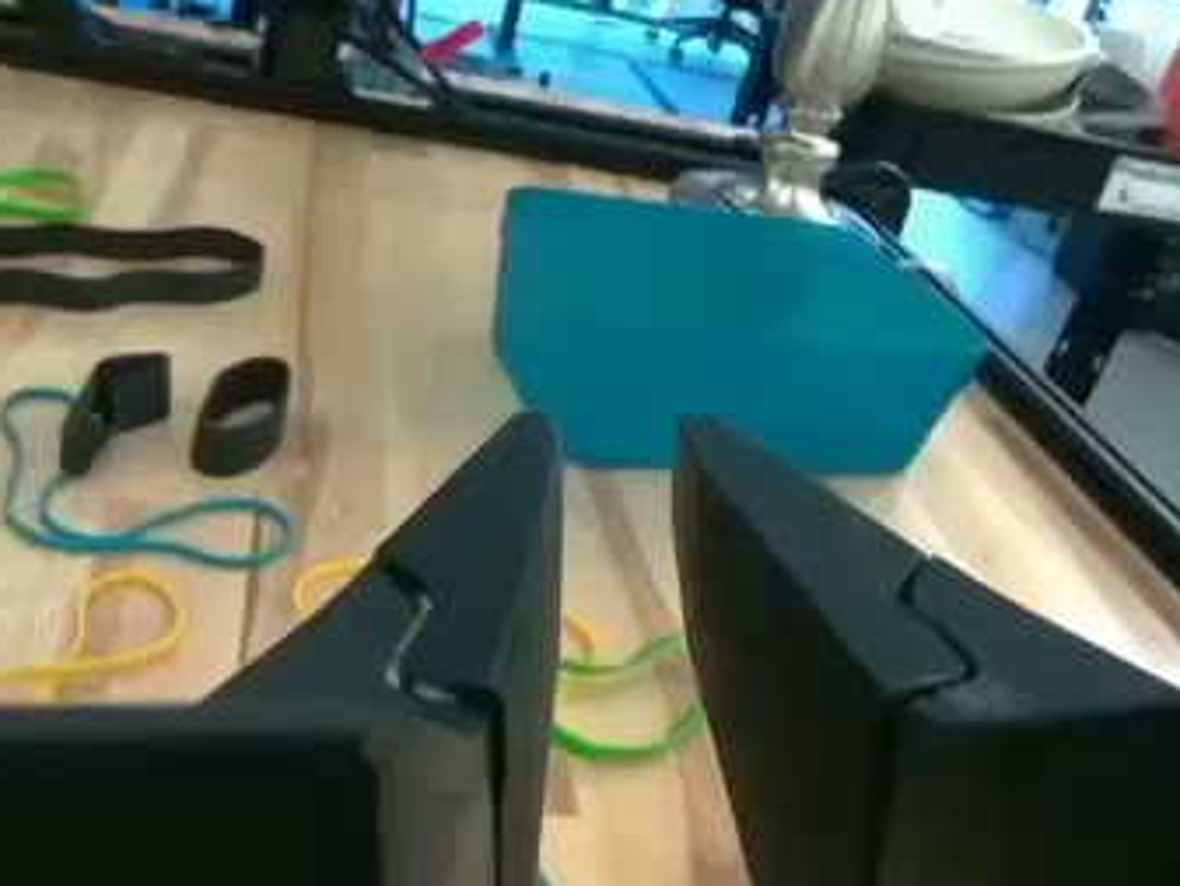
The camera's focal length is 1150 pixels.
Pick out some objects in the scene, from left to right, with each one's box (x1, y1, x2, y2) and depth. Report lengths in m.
black elastic band: [60, 354, 172, 476]; 0.381 m
black elastic band: [193, 357, 291, 476]; 0.407 m
teal fabric bin: [494, 189, 987, 473]; 0.405 m

